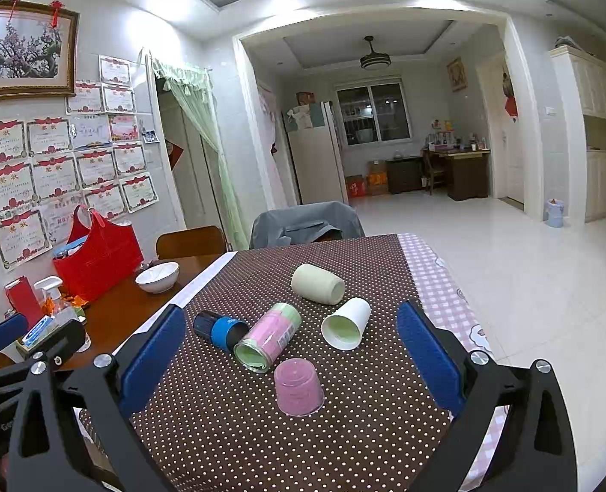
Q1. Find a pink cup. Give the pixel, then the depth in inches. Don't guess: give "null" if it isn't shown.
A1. (299, 387), 11.4 inches

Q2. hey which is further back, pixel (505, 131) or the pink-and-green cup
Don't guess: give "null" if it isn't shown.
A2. Pixel (505, 131) is more distant.

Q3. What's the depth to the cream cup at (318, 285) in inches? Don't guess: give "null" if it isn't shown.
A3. Approximately 21.2 inches.

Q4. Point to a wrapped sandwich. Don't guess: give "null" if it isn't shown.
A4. null

